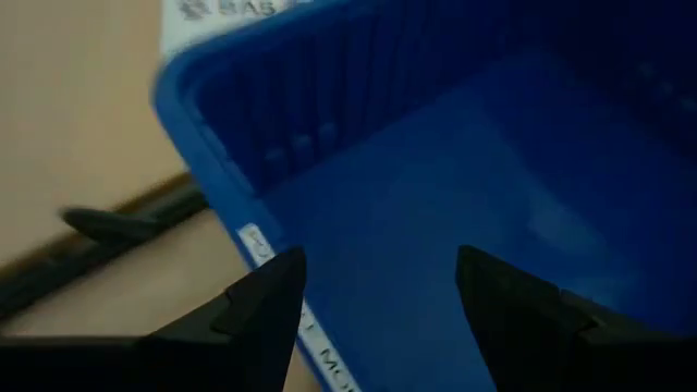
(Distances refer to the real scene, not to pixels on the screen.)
est. distance the spot at pixel x=497, y=333 to the spot at pixel x=24, y=40 - 74.1 centimetres.
far object the spot at pixel x=24, y=40 vs the spot at pixel x=500, y=316 - The spot at pixel x=24, y=40.
larger camera distance the spot at pixel x=5, y=250 or the spot at pixel x=497, y=333 - The spot at pixel x=5, y=250.
the spot at pixel x=163, y=43 z-depth - 49.3 centimetres.
camera range to the spot at pixel x=154, y=169 - 43.8 centimetres.
distance from the spot at pixel x=154, y=169 to the spot at pixel x=27, y=157 - 16.4 centimetres.
